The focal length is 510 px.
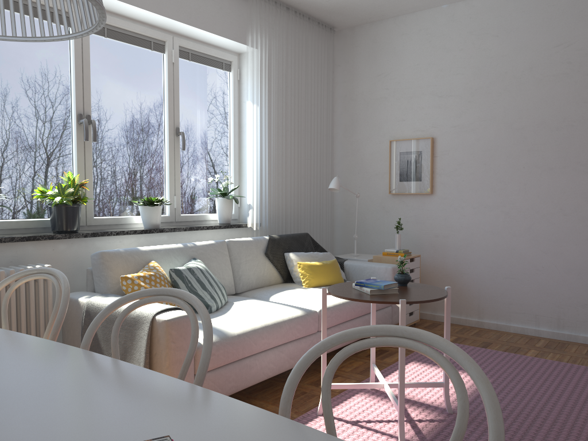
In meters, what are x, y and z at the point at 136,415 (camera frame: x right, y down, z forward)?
(-0.27, 0.32, 0.88)

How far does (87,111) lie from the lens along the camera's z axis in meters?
3.43

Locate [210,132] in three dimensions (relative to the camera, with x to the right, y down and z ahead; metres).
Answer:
(-0.72, -0.83, 4.37)

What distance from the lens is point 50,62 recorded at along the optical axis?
3.26m

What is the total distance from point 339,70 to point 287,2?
39.9 inches

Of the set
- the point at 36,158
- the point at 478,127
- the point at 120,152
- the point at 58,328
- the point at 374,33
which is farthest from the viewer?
the point at 374,33

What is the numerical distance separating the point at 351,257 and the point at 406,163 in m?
1.05

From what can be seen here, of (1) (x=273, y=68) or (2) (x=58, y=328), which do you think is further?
(1) (x=273, y=68)

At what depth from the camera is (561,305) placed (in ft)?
13.6

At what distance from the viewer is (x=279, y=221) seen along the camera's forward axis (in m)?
4.65

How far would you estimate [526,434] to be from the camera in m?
2.47

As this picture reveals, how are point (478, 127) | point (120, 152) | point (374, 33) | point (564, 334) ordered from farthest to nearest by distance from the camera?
1. point (374, 33)
2. point (478, 127)
3. point (564, 334)
4. point (120, 152)

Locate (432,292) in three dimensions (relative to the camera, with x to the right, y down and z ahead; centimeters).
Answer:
(70, 32, 259)

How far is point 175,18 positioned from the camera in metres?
3.71

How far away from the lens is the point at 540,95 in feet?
13.7

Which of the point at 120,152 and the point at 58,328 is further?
the point at 120,152

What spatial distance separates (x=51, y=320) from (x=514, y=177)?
3.88m

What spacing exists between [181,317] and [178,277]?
642mm

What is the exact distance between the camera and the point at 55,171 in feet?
10.9

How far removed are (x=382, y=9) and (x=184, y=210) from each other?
2.61m

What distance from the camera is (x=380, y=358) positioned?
3.67 m

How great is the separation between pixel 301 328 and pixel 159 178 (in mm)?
1695
